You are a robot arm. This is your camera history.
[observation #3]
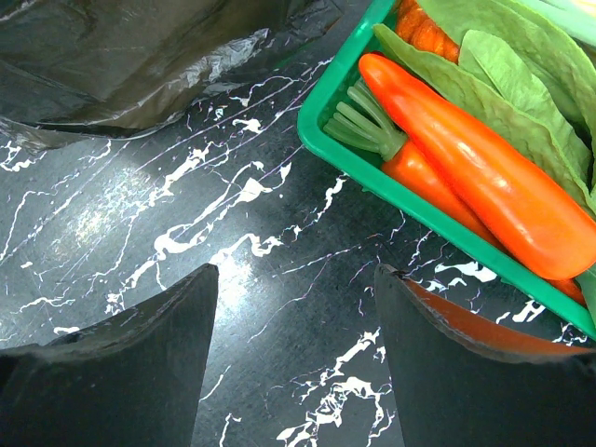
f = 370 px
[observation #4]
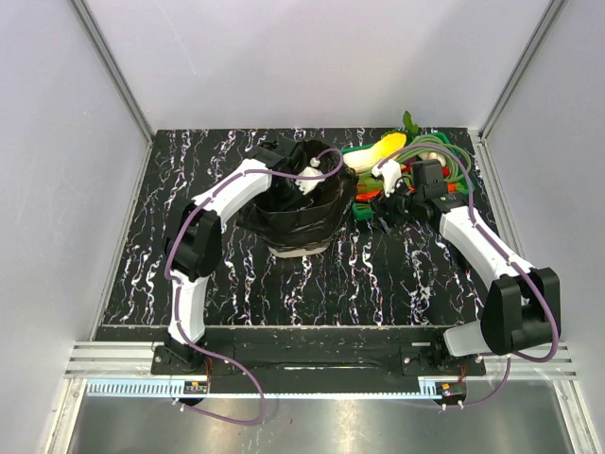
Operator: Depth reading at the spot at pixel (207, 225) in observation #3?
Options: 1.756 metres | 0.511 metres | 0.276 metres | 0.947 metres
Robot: 0.276 metres
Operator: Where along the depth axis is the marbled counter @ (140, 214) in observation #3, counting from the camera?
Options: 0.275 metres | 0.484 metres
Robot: 0.275 metres
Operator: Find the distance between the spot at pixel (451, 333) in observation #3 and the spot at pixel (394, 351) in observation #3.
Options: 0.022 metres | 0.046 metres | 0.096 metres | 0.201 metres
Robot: 0.046 metres
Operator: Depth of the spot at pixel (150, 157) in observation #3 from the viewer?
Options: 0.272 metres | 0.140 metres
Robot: 0.272 metres
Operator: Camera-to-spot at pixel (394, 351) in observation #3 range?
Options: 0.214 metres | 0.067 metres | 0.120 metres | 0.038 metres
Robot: 0.120 metres
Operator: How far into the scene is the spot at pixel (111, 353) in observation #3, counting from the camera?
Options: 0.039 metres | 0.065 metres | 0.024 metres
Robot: 0.065 metres
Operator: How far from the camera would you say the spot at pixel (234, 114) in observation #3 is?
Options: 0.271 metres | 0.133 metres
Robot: 0.271 metres
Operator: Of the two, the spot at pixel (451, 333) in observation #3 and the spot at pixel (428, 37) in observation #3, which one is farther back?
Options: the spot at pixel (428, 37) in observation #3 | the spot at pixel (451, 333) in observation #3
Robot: the spot at pixel (428, 37) in observation #3
